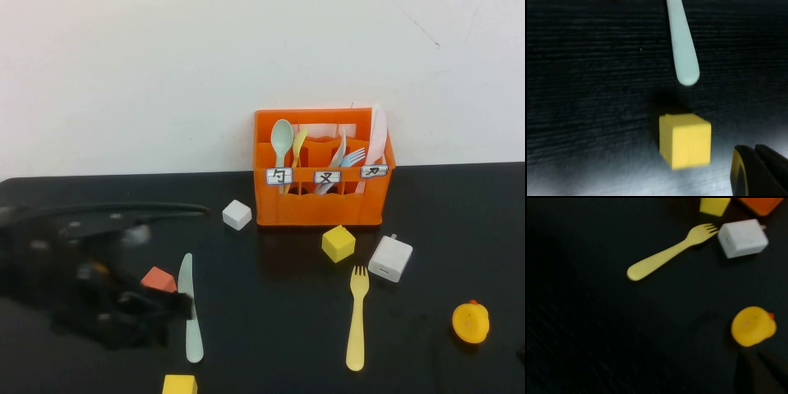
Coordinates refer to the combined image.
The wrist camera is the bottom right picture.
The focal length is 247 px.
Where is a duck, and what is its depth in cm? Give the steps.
Position in the image: (754, 326)
Edge pixels: (732, 336), (769, 316)
Size in the image = sqrt((769 - 732)^2 + (336 - 316)^2) = 42 px
Actual size: about 5.1 cm
Depth = focal length * actual size / size in the image = 247 * 5.1 / 42 = 30.0 cm
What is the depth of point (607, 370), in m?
0.286
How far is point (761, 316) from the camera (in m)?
0.299
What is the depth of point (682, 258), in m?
0.362
